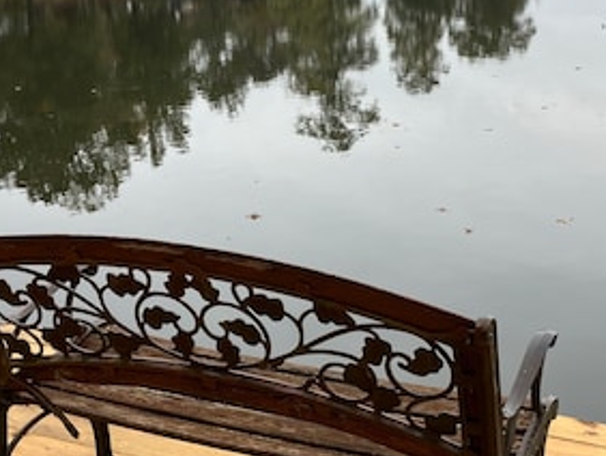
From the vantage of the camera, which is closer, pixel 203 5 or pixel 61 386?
pixel 61 386

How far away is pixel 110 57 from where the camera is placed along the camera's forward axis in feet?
56.6

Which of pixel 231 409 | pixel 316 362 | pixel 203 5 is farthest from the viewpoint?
pixel 203 5

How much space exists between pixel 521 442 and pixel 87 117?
421 inches

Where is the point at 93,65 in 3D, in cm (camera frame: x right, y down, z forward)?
(-336, -262, 1634)

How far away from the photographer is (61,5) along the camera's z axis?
82.1ft

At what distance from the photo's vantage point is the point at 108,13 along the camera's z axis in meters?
23.4

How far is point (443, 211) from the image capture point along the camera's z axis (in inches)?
339

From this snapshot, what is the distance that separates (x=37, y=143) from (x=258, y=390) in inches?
367

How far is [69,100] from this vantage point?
45.0ft

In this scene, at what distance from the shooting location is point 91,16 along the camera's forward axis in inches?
899

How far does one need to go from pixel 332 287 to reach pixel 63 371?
0.99 m

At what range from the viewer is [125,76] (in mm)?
15444

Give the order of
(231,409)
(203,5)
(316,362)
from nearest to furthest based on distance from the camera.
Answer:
(231,409), (316,362), (203,5)

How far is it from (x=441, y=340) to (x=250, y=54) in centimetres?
1630

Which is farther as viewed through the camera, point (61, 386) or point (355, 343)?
point (355, 343)

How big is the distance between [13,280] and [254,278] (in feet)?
16.9

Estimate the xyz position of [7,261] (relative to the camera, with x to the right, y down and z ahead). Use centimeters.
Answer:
(-75, 8, 260)

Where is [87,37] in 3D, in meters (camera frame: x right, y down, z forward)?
(-4.13, -3.66, 19.48)

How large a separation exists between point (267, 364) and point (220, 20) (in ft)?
68.2

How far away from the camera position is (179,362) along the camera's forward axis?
2.72 meters

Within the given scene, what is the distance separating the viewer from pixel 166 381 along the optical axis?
267cm
